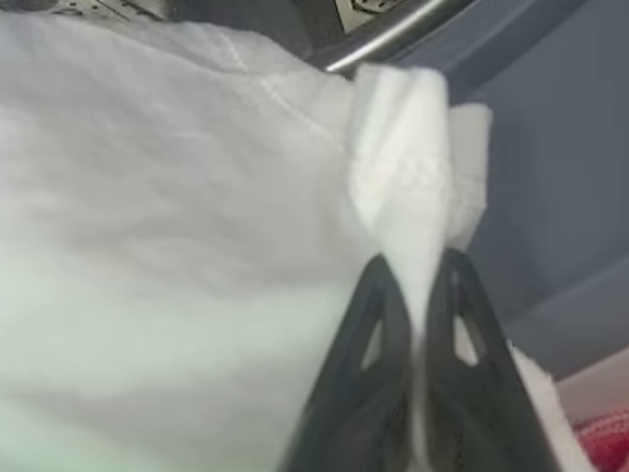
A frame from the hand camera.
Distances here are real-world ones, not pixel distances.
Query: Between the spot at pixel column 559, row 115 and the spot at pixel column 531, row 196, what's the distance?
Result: 15 mm
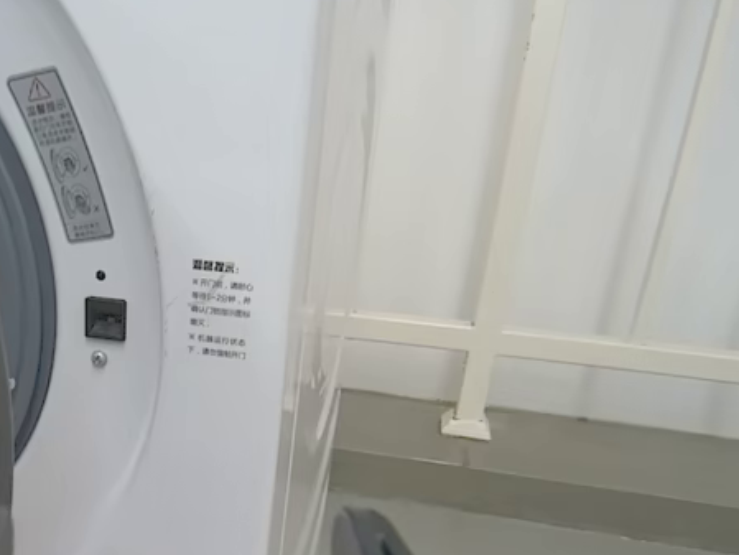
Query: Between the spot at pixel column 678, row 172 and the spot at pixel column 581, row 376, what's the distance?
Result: 368 mm
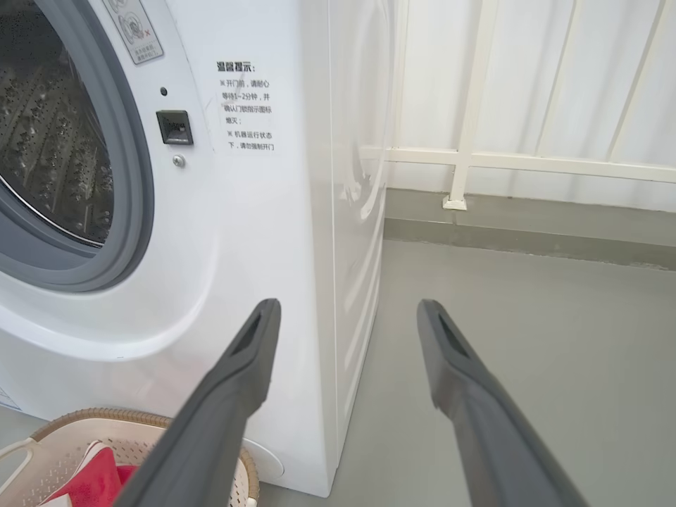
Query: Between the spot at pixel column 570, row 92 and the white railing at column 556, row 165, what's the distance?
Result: 216 mm
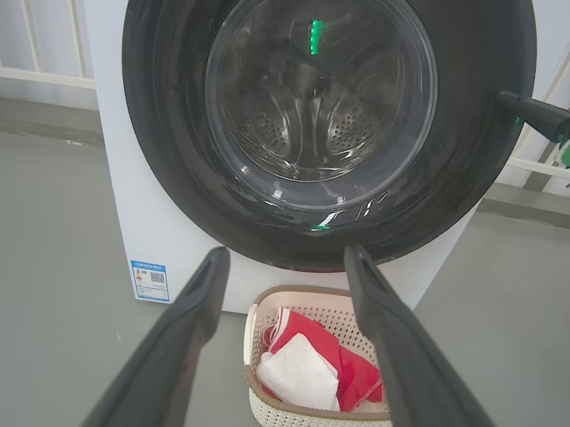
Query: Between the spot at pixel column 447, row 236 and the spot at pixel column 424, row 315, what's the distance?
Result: 360 mm
